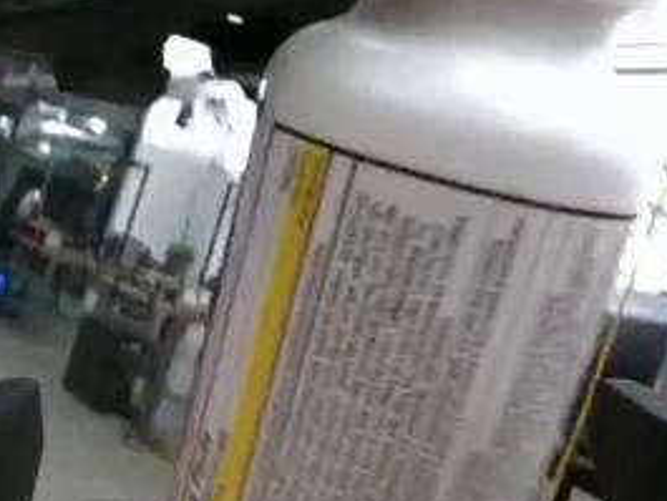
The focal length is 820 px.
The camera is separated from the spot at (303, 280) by 133 millimetres.
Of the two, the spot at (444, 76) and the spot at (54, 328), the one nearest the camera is the spot at (444, 76).
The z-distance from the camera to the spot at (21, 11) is 127 millimetres.
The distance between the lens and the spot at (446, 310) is 129 millimetres.
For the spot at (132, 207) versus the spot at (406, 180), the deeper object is the spot at (132, 207).
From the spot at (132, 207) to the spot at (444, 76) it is 5006 millimetres.
